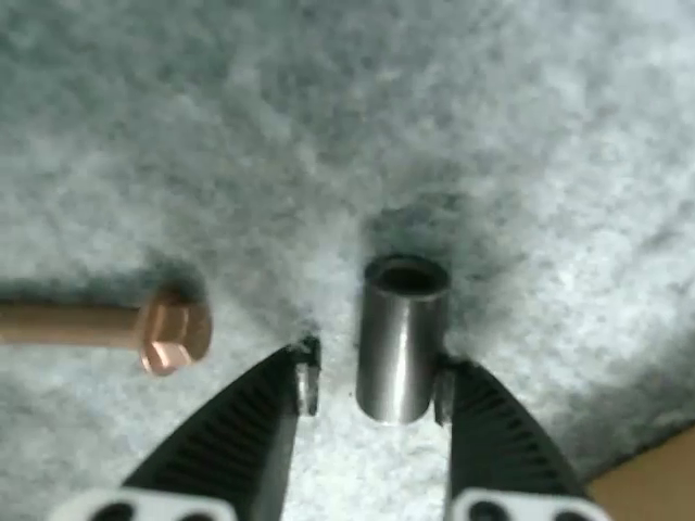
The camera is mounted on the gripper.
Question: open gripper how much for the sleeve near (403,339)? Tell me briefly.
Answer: The real-world width of the sleeve near (403,339) is close to 18 mm.

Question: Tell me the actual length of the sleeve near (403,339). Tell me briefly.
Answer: The maximum extent of the sleeve near (403,339) is roughly 37 mm.

